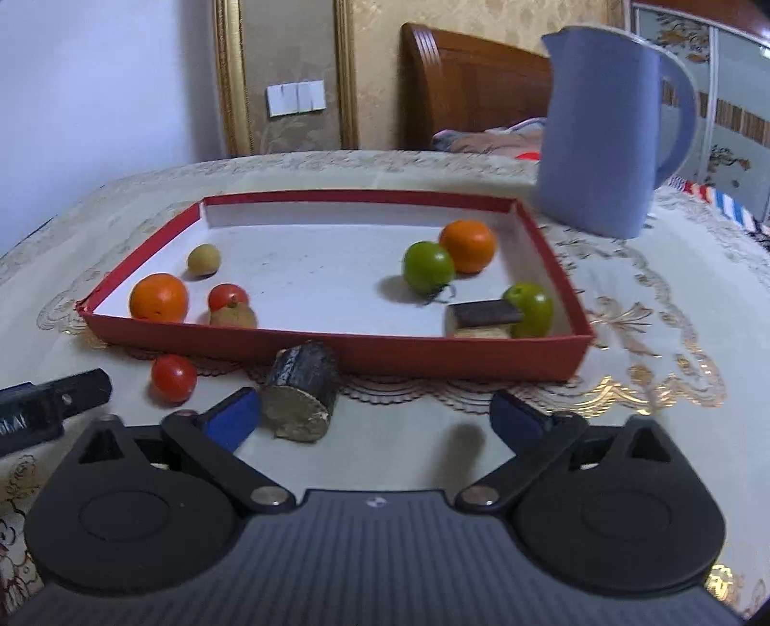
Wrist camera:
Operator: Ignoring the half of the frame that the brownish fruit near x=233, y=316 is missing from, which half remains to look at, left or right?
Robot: left
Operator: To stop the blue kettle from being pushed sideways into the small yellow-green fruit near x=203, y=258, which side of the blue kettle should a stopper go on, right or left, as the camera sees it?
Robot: left
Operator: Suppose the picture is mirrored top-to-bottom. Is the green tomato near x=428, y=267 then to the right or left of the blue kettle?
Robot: left
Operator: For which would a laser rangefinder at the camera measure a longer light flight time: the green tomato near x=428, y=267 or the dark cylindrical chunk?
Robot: the green tomato
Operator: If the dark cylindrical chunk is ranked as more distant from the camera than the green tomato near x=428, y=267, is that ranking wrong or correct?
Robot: wrong
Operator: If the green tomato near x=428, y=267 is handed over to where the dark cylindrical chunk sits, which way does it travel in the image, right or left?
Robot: left
